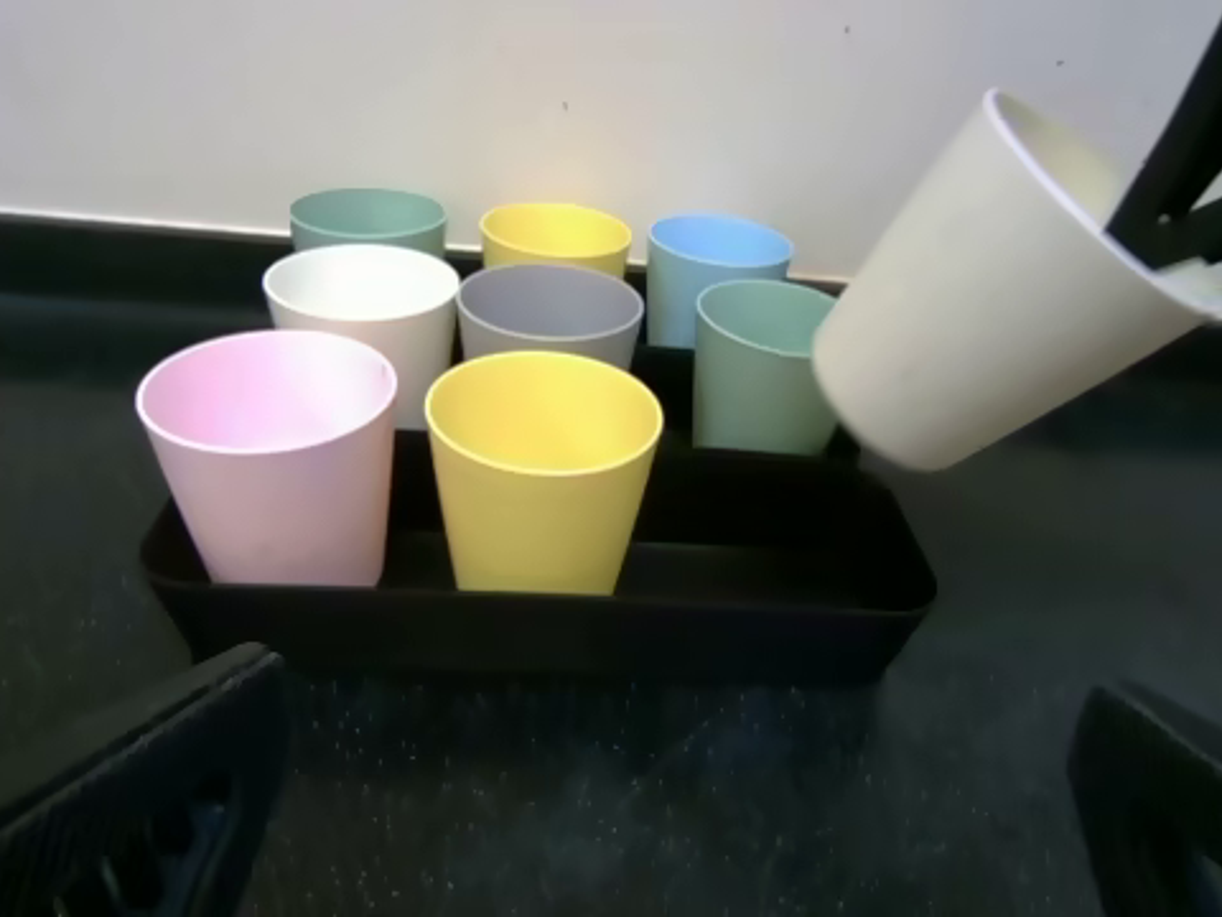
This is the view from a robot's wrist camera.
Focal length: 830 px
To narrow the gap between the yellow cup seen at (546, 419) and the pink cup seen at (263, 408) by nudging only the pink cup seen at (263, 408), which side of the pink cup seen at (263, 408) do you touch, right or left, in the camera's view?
Left
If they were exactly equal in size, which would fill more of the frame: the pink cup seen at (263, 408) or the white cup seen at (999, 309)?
The white cup
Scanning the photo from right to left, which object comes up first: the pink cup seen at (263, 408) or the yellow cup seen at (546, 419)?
The yellow cup
